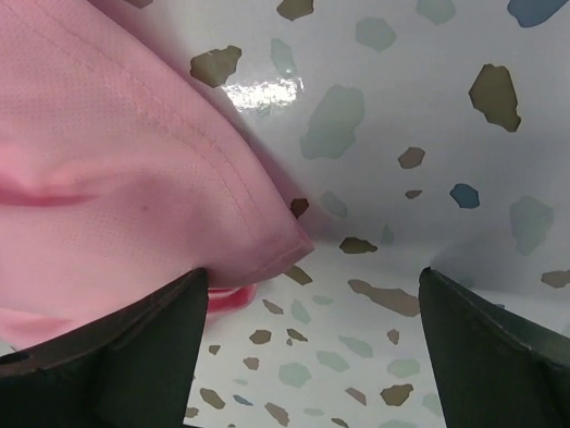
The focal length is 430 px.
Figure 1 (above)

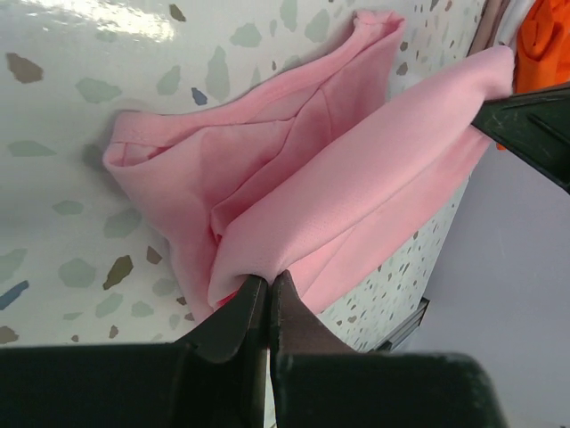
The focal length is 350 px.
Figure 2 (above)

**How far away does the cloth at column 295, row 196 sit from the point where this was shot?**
Approx. 0.164 m.

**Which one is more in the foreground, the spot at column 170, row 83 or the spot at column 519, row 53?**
The spot at column 170, row 83.

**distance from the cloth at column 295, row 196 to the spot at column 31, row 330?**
Approx. 0.137 m.

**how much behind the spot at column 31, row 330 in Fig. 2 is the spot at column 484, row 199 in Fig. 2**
Approx. 0.538 m.

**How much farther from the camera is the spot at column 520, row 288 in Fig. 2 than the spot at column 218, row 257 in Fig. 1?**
0.534 m.

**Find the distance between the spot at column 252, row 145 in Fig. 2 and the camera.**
Approx. 0.206 m.

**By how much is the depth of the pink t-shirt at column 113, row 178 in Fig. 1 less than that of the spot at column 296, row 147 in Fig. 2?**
0.088 m.

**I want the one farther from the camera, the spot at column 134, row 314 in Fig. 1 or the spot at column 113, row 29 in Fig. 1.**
The spot at column 113, row 29 in Fig. 1.

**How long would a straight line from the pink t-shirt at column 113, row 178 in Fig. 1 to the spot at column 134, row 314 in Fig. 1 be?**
Approx. 0.056 m.

